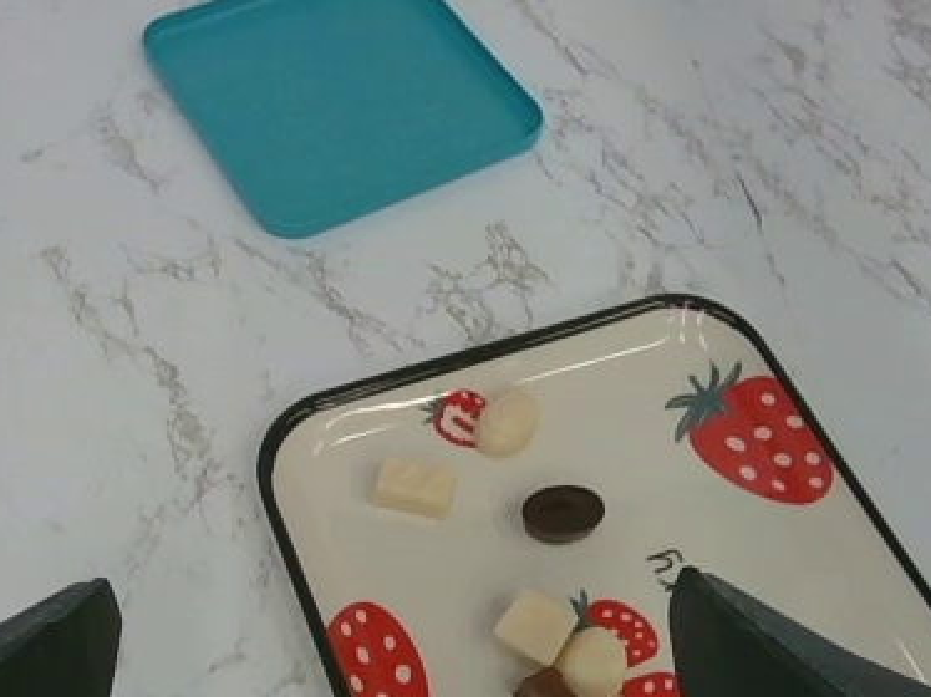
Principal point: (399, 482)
How would the fingertips need to move, in mm along the camera axes x right, y down, z forward, to reach the dark round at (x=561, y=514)? Give x, y, z.

(73, -4, 285)

